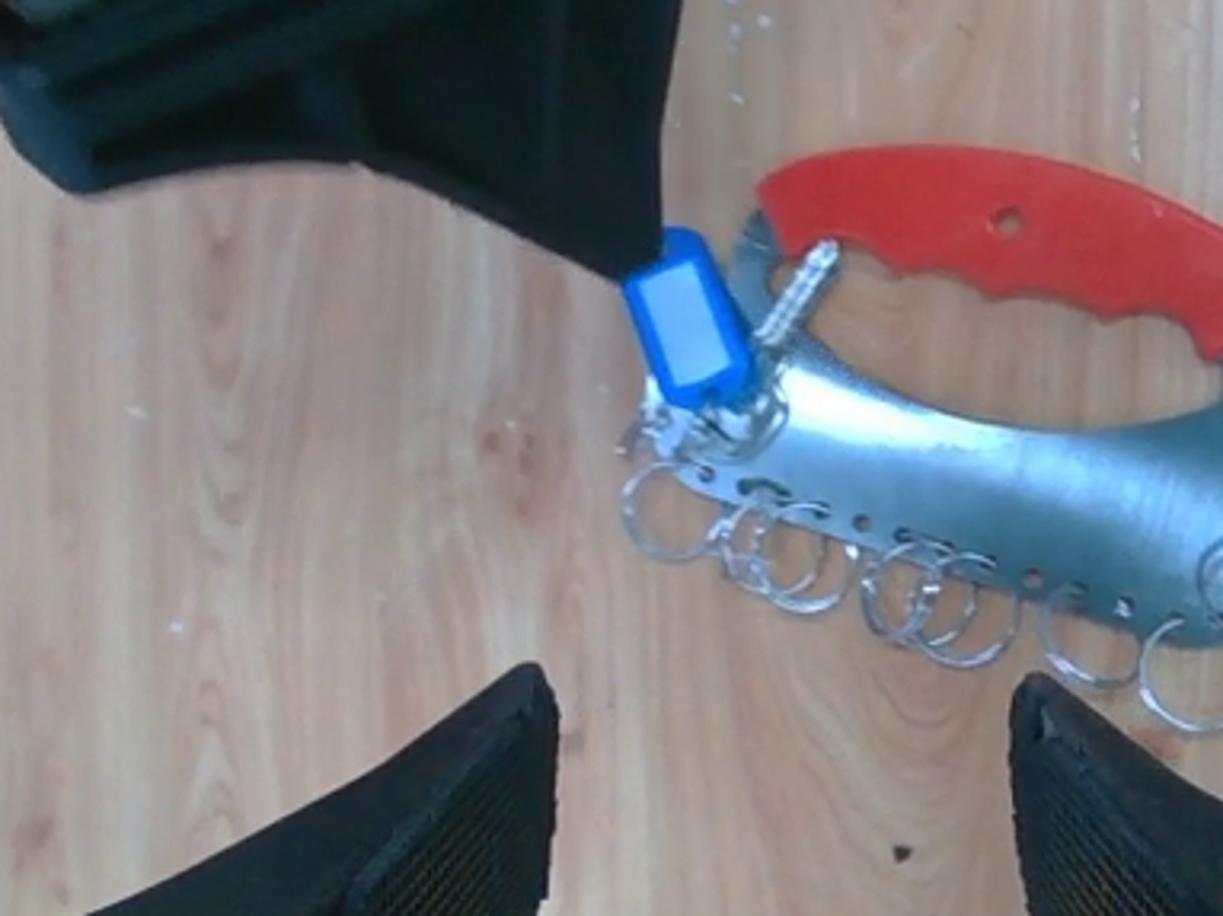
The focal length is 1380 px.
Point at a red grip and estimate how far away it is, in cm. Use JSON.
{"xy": [1023, 225], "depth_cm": 28.9}
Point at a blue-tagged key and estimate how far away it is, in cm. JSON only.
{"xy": [684, 314], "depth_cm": 31.2}
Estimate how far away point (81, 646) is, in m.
0.42
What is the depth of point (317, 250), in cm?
37.3
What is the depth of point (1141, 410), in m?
0.28
